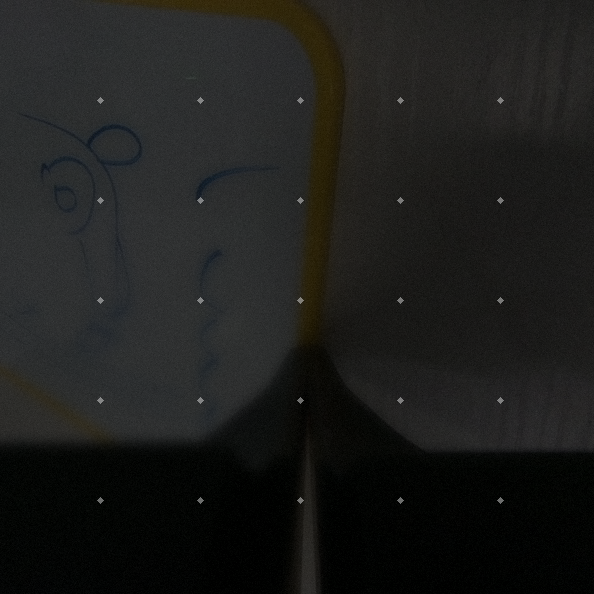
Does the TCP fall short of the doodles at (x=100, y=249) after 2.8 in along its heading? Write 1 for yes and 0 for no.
0
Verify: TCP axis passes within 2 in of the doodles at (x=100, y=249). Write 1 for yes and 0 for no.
0
